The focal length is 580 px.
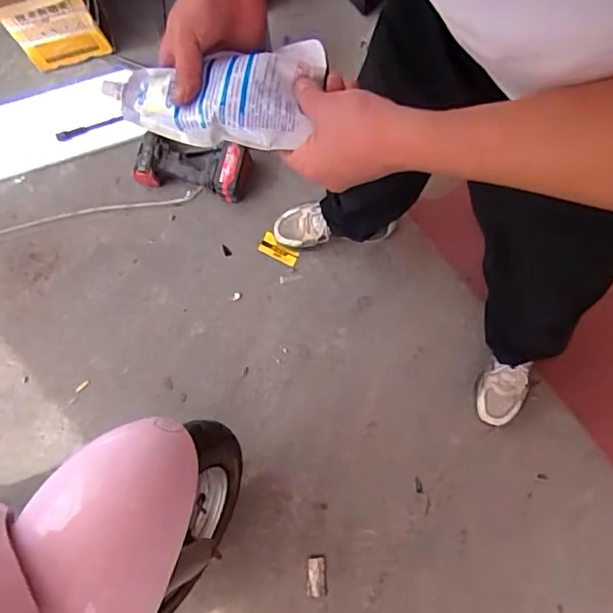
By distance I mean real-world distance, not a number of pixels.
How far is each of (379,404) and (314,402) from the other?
134 mm

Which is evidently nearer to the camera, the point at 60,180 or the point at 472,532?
the point at 472,532

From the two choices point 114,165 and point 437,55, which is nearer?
point 437,55

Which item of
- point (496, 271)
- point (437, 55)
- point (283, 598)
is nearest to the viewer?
point (437, 55)

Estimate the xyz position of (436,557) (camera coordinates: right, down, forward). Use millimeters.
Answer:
(252, 488, 1124)

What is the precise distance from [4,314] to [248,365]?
0.52 meters

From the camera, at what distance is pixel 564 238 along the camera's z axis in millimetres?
633

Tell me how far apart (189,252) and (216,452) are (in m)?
0.46

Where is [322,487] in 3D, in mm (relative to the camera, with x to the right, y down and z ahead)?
(33, 367, 1169)

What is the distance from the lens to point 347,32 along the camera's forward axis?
124.8cm

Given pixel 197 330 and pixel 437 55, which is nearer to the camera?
pixel 437 55

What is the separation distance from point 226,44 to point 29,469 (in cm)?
100.1

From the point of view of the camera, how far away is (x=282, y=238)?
1.22 m

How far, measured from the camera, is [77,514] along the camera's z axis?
2.502 feet

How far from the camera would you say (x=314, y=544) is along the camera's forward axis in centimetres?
114.6

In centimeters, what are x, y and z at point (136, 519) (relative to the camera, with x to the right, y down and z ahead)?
(-22.9, 28.7, 78.0)

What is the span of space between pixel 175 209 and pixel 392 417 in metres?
0.64

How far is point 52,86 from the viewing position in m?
1.24

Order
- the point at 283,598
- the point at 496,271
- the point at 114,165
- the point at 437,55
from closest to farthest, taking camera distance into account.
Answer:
the point at 437,55 < the point at 496,271 < the point at 283,598 < the point at 114,165

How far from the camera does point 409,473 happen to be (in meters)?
1.16

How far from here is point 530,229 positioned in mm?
665

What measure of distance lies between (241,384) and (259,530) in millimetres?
292

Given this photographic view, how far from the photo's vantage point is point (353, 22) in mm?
1244
